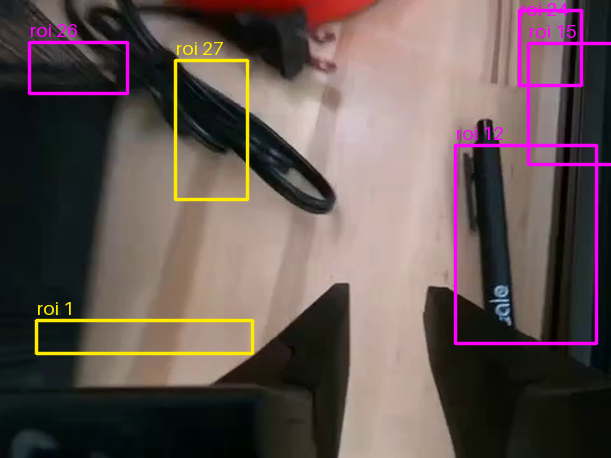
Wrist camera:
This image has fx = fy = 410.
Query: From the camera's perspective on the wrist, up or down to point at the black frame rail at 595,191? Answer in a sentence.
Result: Move up in the image.
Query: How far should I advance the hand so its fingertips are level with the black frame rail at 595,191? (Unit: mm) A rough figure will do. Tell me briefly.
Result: Something like 39mm.
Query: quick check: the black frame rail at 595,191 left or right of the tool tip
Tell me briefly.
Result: Hmm, right.
